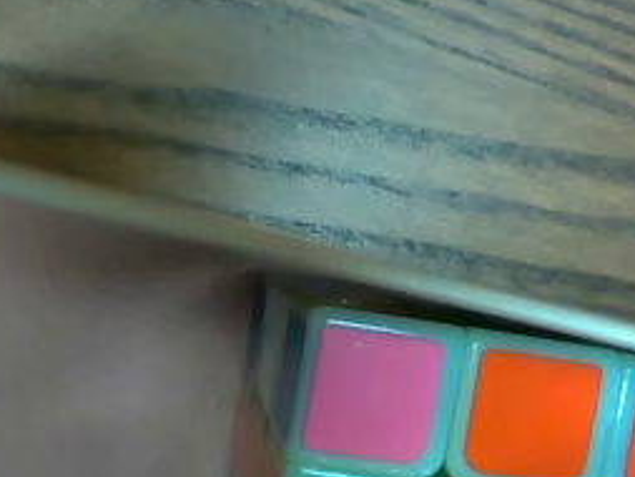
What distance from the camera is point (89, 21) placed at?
0.143 meters

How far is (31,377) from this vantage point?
0.465 feet

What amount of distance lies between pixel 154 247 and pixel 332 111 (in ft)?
0.134

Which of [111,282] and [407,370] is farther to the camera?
[111,282]

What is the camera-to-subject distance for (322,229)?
0.152m

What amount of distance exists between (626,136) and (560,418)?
0.078 m

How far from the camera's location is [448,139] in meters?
0.156

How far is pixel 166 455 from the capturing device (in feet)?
0.481

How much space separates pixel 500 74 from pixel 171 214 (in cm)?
6.6

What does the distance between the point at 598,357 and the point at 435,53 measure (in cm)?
7.2

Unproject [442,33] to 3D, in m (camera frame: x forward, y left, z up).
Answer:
(0.155, -0.022, 0.037)

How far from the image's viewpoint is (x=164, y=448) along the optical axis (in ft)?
0.481

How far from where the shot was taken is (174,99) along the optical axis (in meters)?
0.146

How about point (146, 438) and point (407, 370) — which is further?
point (146, 438)

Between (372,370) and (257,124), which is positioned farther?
(257,124)

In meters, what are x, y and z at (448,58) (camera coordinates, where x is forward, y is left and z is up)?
(0.155, -0.023, 0.033)

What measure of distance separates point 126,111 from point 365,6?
0.156ft

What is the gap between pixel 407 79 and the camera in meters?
0.154

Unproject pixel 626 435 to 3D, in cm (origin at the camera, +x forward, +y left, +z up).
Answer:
(10.2, -3.6, -2.3)

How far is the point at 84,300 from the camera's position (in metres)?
0.143

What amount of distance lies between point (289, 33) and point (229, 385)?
0.065m
